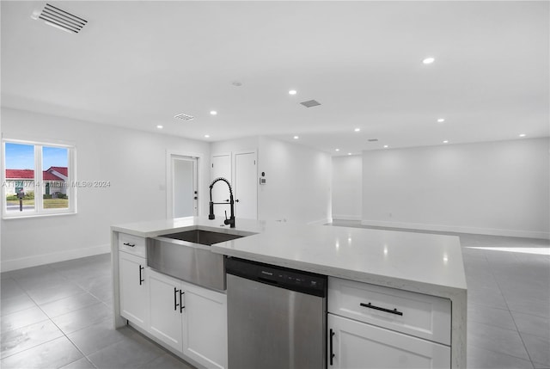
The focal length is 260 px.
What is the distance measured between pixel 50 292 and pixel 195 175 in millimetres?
4125

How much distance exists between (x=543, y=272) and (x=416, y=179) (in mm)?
4306

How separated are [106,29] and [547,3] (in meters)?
3.09

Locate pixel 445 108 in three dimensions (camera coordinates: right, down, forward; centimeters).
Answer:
(263, -117, 404)

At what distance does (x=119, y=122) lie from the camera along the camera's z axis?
490cm

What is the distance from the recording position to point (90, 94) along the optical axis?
3354mm

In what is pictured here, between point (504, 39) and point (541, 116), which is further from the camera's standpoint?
point (541, 116)

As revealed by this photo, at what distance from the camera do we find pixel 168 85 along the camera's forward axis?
3.11m

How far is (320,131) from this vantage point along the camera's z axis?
5711 mm

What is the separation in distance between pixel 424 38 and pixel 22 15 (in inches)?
118

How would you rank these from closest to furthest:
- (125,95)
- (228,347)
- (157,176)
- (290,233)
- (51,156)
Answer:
(228,347)
(290,233)
(125,95)
(51,156)
(157,176)

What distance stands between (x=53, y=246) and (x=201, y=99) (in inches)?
141

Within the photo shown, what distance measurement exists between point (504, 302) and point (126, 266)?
3.89 meters

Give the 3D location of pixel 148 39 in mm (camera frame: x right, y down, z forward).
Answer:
(-1031, -1181, 2129)

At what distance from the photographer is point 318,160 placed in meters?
8.70

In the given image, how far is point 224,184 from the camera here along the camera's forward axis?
22.5 ft

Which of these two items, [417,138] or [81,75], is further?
[417,138]

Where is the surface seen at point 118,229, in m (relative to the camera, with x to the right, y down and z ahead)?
(-1.38, 0.39, 2.30)

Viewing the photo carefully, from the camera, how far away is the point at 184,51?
233 centimetres

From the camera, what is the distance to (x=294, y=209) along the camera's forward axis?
292 inches

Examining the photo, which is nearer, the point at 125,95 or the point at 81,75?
the point at 81,75

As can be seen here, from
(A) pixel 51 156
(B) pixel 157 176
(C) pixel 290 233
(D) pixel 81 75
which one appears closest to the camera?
(C) pixel 290 233

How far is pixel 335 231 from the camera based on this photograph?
1.98 m
